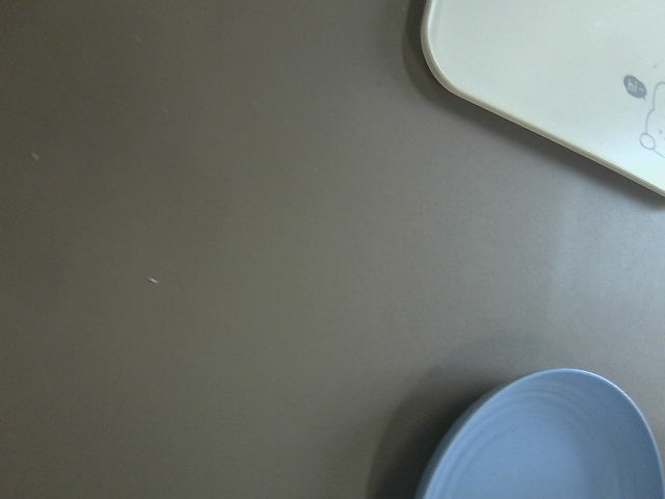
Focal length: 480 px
Input: Less than 40 centimetres between the lens and point (241,466)? Return a boolean.
Output: True
Input: please estimate depth for point (540,176)
[cm]
Output: 34.8 centimetres.
Input: Checking: how far is point (410,350) from my camera right now in cm?
Output: 30.4 centimetres.
Input: Given 20 centimetres, is point (535,68) nearer the camera than that? Return a boolean.
Output: False
